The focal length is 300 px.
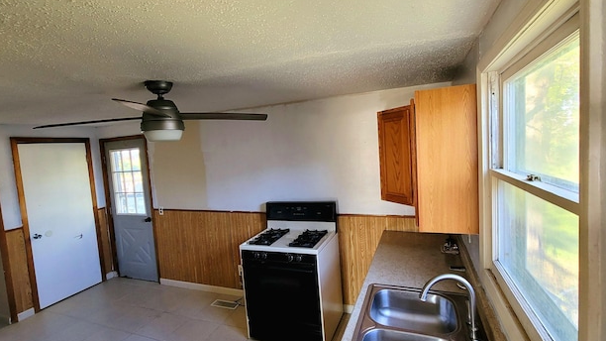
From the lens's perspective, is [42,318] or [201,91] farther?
[42,318]

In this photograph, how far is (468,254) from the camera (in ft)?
6.78

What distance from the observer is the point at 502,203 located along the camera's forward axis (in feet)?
4.52

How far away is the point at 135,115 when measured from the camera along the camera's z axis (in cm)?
339

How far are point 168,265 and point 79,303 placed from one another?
3.65 ft

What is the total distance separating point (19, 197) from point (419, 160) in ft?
14.8

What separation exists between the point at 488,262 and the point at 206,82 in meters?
2.02

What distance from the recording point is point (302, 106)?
325cm

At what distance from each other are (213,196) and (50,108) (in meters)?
1.83

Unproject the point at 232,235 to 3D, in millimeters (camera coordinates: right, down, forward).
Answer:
(-890, 815, 3728)

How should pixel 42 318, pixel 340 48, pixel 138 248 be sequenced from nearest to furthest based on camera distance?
pixel 340 48, pixel 42 318, pixel 138 248

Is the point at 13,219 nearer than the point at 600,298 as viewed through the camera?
No

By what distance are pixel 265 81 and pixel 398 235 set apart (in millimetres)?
1882

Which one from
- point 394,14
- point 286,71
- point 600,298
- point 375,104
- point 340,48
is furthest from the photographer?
point 375,104

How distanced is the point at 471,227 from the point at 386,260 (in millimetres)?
824

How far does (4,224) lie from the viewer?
3.46 metres

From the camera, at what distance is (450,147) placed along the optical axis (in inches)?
62.6

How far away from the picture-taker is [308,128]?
3.24 metres

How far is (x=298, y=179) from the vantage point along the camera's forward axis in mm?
3337

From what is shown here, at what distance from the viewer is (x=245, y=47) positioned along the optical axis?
1.42 metres

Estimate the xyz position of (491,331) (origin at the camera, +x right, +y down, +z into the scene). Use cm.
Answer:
(82, 70, 128)

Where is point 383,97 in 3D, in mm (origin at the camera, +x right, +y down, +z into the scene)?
(799, -720, 2922)

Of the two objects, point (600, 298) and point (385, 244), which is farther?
point (385, 244)
